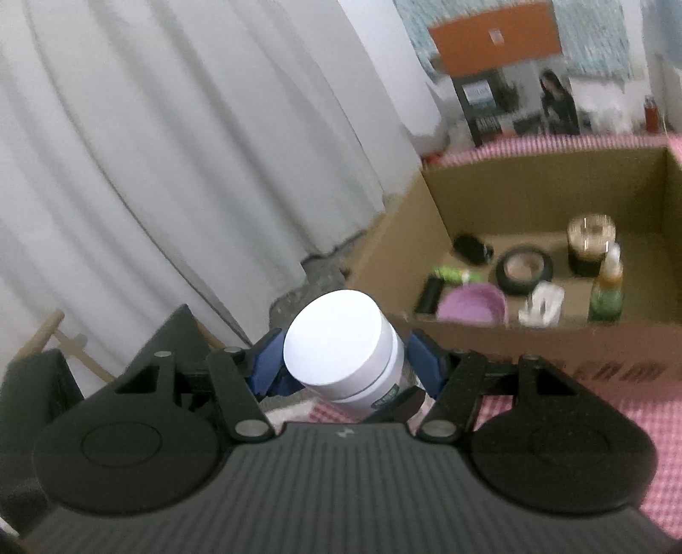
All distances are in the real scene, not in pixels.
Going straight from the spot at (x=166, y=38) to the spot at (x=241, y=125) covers 48.7 cm.
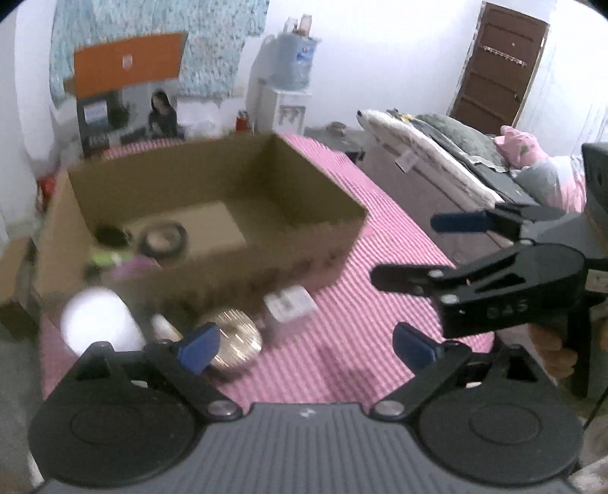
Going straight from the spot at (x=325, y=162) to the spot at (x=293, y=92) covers 137.1 cm.
